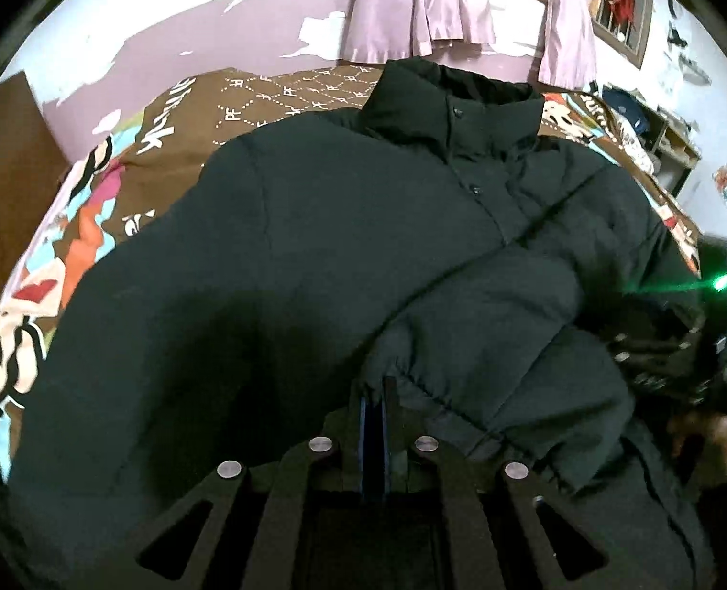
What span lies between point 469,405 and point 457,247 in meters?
0.108

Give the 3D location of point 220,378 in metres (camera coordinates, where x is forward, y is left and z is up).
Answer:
(0.127, 0.070, -0.040)

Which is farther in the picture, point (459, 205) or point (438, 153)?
point (438, 153)

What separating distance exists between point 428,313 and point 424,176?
4.99 inches

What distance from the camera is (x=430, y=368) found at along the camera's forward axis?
136 mm

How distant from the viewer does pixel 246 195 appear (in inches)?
7.15

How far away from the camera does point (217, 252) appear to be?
15.6 centimetres

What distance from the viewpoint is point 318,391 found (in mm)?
131

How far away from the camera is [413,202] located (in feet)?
0.658

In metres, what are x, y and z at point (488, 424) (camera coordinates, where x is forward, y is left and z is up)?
(0.120, -0.059, -0.061)

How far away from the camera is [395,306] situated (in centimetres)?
15.6

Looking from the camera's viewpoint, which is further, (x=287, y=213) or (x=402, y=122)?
(x=402, y=122)

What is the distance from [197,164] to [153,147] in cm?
18.3

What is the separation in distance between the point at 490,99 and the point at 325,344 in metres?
0.330

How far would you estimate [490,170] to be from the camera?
0.259m

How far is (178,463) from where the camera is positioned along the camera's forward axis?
10.3 centimetres

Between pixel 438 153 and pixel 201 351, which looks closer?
pixel 201 351
